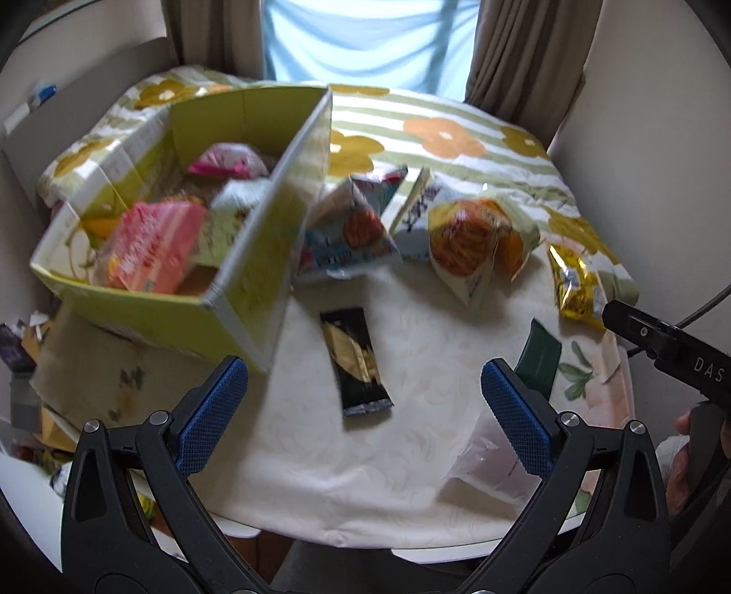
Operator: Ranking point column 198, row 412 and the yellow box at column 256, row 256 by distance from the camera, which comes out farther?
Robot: yellow box at column 256, row 256
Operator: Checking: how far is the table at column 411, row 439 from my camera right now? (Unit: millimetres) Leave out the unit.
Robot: 196
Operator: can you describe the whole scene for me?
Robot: a table with a pale cloth holds an open box with several packets inside, and more shiny packets are spread around it. behind it is a bed with a striped, flowery cover, and beyond that a bright window between brown curtains. two gripper fingers with blue pads come in from the bottom, and part of someone's hand shows at the right edge.
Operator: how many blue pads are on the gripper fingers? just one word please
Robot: two
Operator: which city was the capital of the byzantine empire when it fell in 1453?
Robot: it was constantinople, which is now istanbul.
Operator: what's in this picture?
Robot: a gripper is reaching over a cloth-covered table with packaged snacks and an open yellow-green box on it, next to a bed.
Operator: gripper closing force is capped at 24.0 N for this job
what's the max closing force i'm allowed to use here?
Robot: the closing force is capped at 24.0 N.
